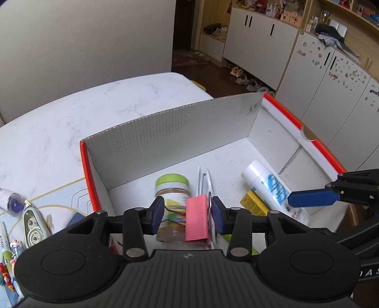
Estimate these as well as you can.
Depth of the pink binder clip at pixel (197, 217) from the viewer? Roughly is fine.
Its depth is about 146 millimetres.

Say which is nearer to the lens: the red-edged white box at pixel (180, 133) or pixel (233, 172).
The red-edged white box at pixel (180, 133) is the nearer one.

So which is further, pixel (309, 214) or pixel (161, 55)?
That's pixel (161, 55).

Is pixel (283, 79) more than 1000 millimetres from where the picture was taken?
Yes

